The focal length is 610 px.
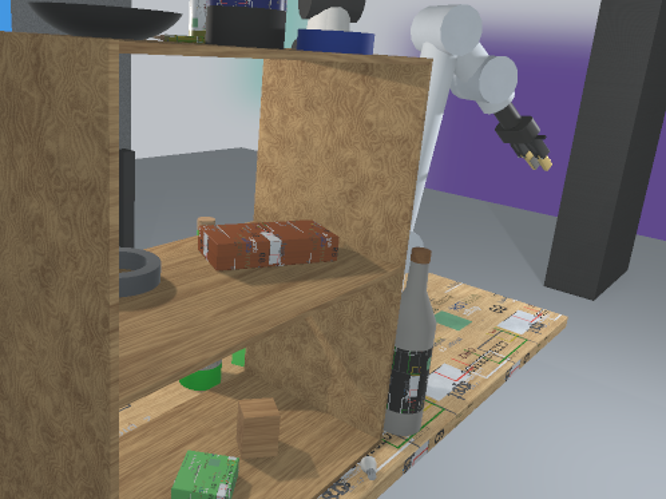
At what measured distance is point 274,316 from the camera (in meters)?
0.686

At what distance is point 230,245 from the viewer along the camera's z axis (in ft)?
2.602

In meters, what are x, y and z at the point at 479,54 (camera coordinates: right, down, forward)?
(0.297, -0.400, 1.269)

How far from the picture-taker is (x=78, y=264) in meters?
0.478

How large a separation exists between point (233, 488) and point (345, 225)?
401 millimetres

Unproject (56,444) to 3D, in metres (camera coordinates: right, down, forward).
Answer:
(-0.259, 0.184, 0.559)

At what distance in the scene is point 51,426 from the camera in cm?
55.8

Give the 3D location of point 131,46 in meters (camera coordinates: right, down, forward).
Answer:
(-0.144, -0.146, 0.418)

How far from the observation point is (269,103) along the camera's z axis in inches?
37.95

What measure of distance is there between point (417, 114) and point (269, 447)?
0.518m

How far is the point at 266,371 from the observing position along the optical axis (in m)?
1.093

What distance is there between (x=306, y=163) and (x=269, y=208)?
0.111 m

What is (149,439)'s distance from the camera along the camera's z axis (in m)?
0.906

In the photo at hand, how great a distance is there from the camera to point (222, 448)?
0.910 metres

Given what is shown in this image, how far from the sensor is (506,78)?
51.21 inches
